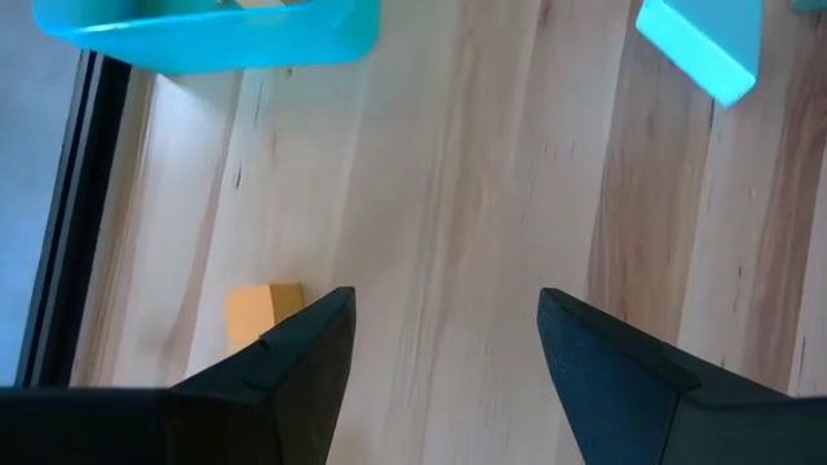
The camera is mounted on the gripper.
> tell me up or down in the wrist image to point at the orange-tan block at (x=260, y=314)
down
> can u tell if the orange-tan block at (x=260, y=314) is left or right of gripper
left
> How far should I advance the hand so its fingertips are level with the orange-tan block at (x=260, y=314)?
94 millimeters
